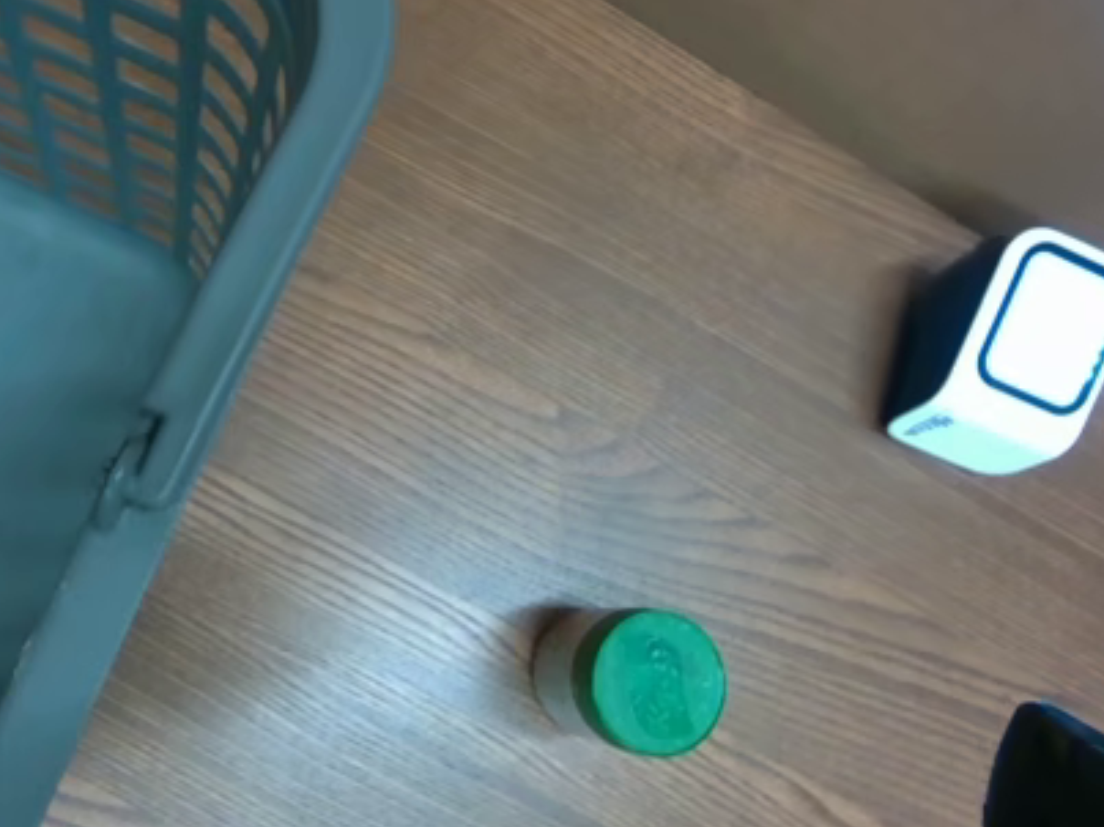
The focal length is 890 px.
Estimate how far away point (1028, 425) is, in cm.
49.7
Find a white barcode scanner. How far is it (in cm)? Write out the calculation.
Location: (1014, 329)
Endpoints: (956, 460), (1056, 235)
Size in pixels = sqrt((1056 - 956)**2 + (460 - 235)**2) = 246 px
Real size ~ 13.7 cm
Depth = focal length * real size / size in pixels = 890 * 13.7 / 246 = 49.6 cm
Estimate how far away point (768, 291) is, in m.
0.548
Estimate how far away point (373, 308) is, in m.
0.493
